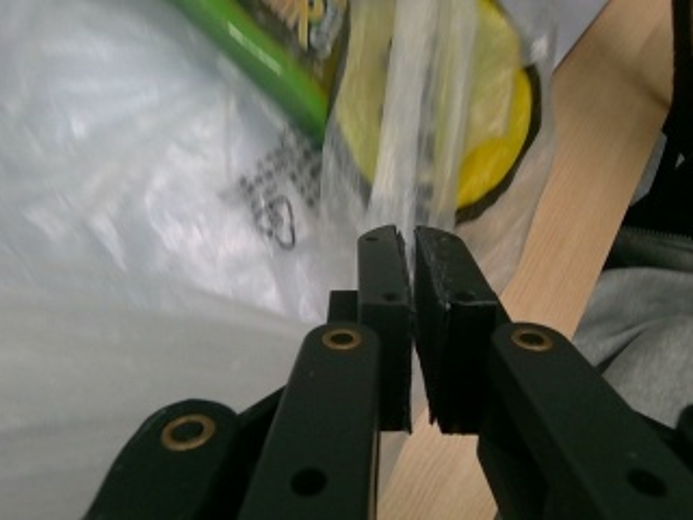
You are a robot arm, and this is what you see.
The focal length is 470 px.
Query: Estimate the distance that separates the spot at (x=369, y=302) and the wooden ledge near (x=551, y=250). Answer in a sentence.
Result: The vector from the spot at (x=369, y=302) to the wooden ledge near (x=551, y=250) has a length of 7.4 inches.
Query: Could you estimate how far the wooden ledge near (x=551, y=250) is from the camera? Answer in a sentence.
Result: Seen from the camera, the wooden ledge near (x=551, y=250) lies at a depth of 9.4 inches.
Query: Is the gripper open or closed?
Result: The gripper is closed or very nearly closed, as only a narrow gap remains between its jaws.
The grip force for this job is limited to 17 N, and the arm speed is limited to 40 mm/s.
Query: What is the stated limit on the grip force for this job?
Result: The grip force is limited to 17 N.
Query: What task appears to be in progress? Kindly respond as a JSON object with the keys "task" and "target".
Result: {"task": "apparently grasping or handling plastic packaging", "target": "clear plastic packaging with a yellow area"}
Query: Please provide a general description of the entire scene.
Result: A black two-fingered gripper extends over a light wooden surface that is partly covered by translucent plastic. Near the fingertips is clear plastic packaging with a yellow, dark-edged area, and beside it is an item with a bright green edge. Grey fabric and dark material are visible at the right side of the photo.
Query: Need the closer of the spot at (x=620, y=427) and the spot at (x=564, y=241) to the camera. Answer in a sentence.
Result: Looking at the spot at (x=620, y=427) and the spot at (x=564, y=241), the camera sits closer to the spot at (x=620, y=427).
